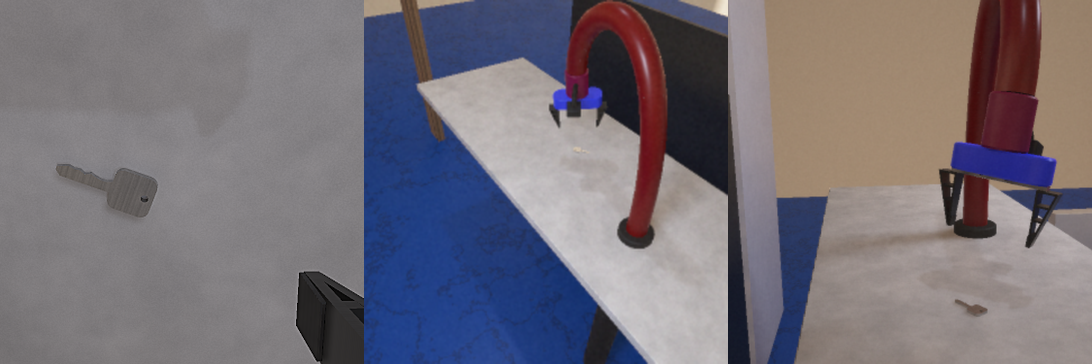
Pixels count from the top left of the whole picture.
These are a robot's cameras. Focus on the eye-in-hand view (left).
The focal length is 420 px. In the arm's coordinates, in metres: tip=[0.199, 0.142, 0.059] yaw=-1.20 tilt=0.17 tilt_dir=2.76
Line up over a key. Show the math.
Key: pixel (118, 188)
Going straight down, the gripper lands at: (143, 160)
Offset right in the image ≈ -0.012 m
Offset up in the image ≈ -0.014 m
Image right, in the arm's axes = (cos(yaw), sin(yaw)) = (cos(-1.20), sin(-1.20)) = (0.362, -0.932)
Image up, in the arm's axes = (-sin(yaw), cos(yaw)) = (0.932, 0.362)
Move = offset right × image right + offset up × image up = -0.012 × (0.362, -0.932) + (-0.014) × (0.932, 0.362) = (-0.017, 0.006) m
New position = tip + move = (0.199, 0.142) + (-0.017, 0.006) = (0.182, 0.148) m
Distance to move = √((-0.017)² + 0.006²) = 0.018 m
Lined up already (within 0.02 m)? 0.018 < 0.02, so yes
